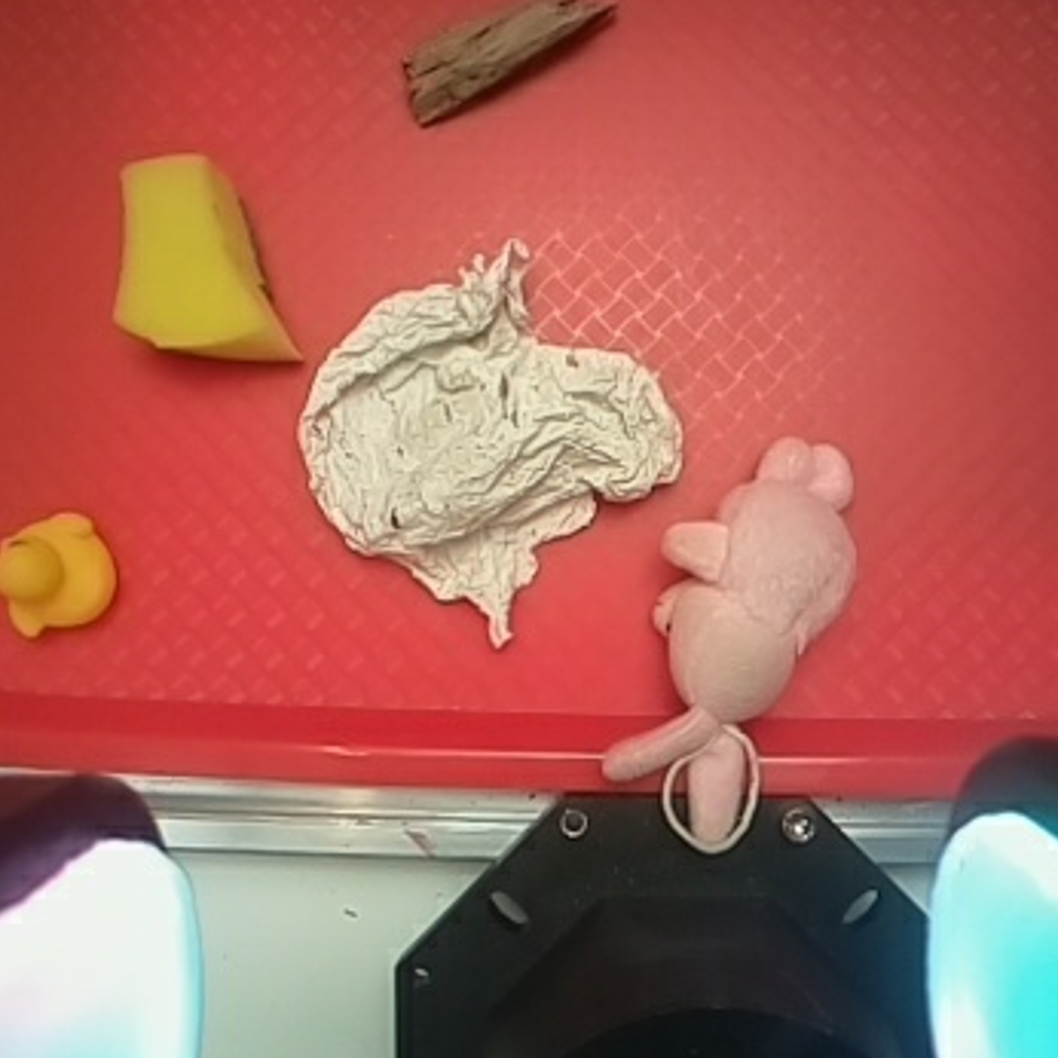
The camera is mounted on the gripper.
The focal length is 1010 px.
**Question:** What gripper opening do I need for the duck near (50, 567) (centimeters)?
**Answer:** 3.1 cm

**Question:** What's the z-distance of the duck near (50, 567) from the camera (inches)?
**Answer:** 11.1 in

